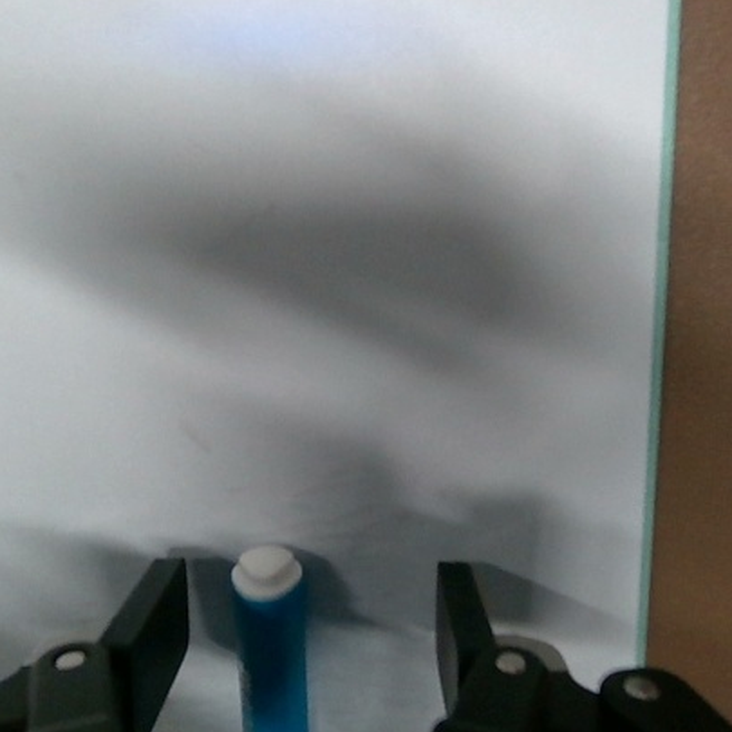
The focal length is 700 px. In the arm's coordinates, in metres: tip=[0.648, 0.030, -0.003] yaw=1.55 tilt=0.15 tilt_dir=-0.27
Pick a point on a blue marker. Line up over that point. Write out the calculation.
Blue marker: at (270, 658)
Spot straight below the gripper: (316, 599)
Offset right in the image ≈ -0.009 m
Offset up in the image ≈ -0.006 m
Image right, in the arm's axes = (cos(yaw), sin(yaw)) = (cos(1.55), sin(1.55)) = (0.021, 1.000)
Image up, in the arm's axes = (-sin(yaw), cos(yaw)) = (-1.000, 0.021)
Move = offset right · image right + offset up · image up = -0.009 · (0.021, 1.000) + (-0.006) · (-1.000, 0.021) = (0.006, -0.009) m
New position = tip + move = (0.648, 0.030) + (0.006, -0.009) = (0.654, 0.021) m
Distance to move = √(0.006² + (-0.009)²) = 0.011 m
Lined up before the move (within 0.02 m)? 0.011 < 0.02, so yes
